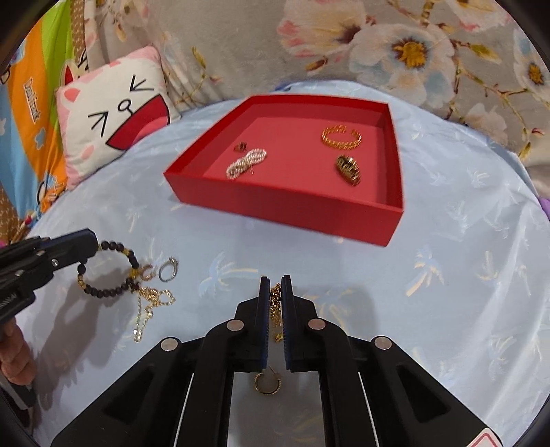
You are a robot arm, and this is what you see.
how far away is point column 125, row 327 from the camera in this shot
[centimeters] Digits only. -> 14.0
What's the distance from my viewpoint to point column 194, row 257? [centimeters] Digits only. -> 18.9
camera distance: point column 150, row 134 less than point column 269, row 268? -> no
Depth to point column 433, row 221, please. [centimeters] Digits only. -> 18.6
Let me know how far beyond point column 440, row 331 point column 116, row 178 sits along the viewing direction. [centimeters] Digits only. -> 22.1
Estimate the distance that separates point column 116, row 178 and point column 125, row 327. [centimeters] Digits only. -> 33.5
